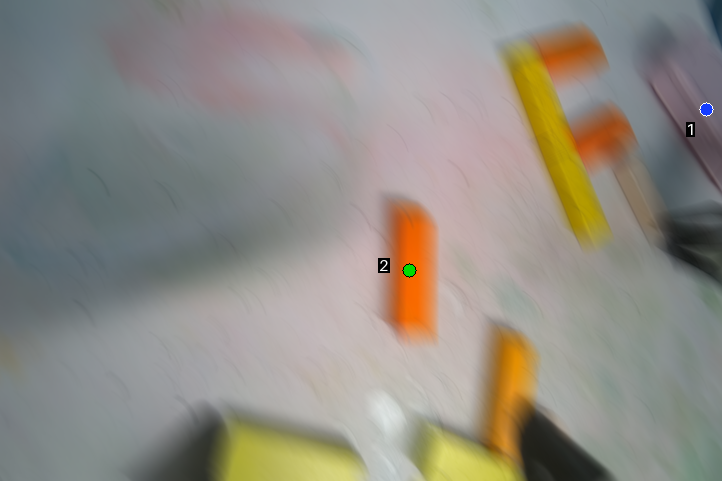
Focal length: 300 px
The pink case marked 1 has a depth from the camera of 13 in.
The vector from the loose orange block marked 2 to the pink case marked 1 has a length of 16 in.
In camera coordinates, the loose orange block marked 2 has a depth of 9 in.
